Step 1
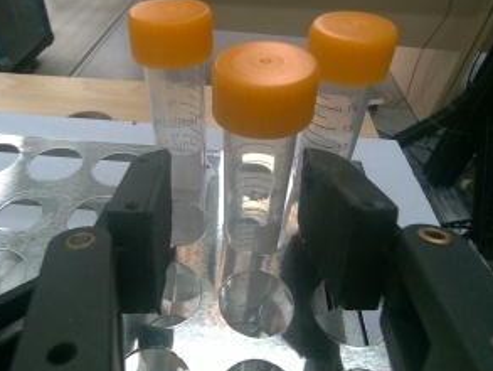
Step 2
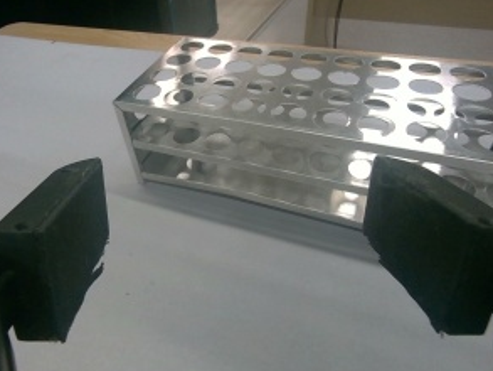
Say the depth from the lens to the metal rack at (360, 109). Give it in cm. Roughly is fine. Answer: Approximately 21 cm
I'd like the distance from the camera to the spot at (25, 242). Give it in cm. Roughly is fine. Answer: Approximately 6 cm
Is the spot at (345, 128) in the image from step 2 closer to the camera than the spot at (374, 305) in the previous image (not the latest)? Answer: No
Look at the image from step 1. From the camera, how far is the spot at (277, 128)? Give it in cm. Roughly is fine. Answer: Approximately 7 cm
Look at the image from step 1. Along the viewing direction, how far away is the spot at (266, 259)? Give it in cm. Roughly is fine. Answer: Approximately 10 cm
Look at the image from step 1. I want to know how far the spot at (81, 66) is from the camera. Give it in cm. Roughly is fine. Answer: Approximately 176 cm
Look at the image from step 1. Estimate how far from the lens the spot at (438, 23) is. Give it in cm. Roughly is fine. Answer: Approximately 131 cm
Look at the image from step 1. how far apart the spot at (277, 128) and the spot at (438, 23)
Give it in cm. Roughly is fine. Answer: Approximately 150 cm
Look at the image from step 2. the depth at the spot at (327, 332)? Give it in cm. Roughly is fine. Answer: Approximately 19 cm
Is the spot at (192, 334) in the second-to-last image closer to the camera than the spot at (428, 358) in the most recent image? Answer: Yes
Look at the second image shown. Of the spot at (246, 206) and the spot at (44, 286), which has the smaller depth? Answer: The spot at (44, 286)
